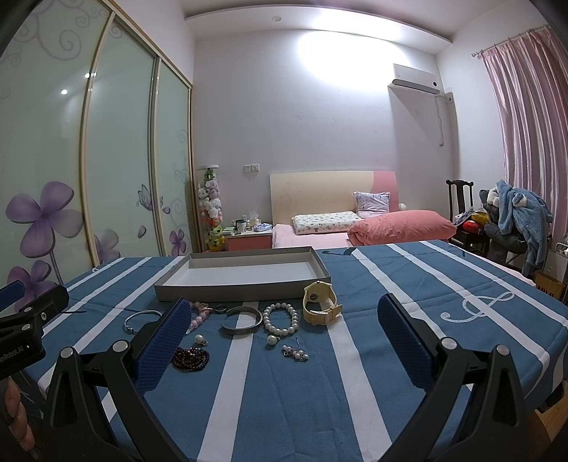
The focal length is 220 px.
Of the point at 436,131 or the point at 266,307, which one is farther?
the point at 436,131

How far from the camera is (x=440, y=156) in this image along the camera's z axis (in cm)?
241.8

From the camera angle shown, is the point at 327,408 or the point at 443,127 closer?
the point at 327,408

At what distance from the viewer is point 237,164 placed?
94.25 inches

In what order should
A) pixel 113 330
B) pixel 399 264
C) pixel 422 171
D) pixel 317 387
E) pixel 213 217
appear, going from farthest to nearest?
1. pixel 422 171
2. pixel 213 217
3. pixel 399 264
4. pixel 113 330
5. pixel 317 387

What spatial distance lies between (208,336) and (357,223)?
4.807 feet

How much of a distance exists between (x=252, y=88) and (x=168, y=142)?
1.187m

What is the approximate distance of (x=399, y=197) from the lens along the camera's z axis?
2497mm

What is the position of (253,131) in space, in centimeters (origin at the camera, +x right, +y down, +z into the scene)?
(-34.0, -110.8, 233.1)

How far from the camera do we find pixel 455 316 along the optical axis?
25.1cm

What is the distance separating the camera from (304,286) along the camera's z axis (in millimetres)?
370

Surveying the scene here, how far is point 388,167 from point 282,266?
243.1 centimetres

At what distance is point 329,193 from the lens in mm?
2401

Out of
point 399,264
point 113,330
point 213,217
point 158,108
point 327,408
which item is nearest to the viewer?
point 327,408

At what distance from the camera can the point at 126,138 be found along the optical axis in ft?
3.818

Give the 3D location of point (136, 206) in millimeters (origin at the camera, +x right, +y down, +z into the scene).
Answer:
(-1042, -173, 1341)

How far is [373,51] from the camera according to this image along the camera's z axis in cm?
212.5

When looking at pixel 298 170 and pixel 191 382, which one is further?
pixel 298 170

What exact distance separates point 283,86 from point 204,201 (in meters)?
1.594

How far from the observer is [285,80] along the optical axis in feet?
7.280

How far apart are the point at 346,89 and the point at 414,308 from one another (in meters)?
2.722

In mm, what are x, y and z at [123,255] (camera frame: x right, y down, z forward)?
(-1013, 151, 1154)

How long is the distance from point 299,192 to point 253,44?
2041 millimetres
